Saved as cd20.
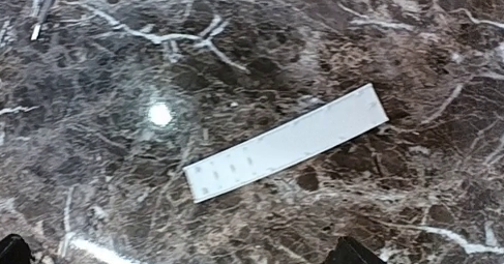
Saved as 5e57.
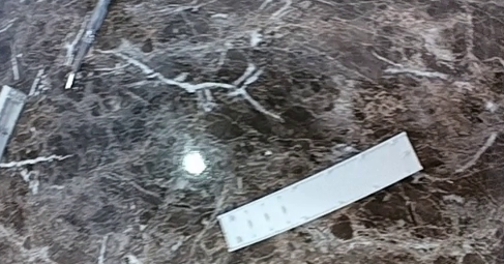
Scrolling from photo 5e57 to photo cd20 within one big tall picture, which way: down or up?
down
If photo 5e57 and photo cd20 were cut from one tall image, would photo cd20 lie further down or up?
down
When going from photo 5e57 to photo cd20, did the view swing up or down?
down
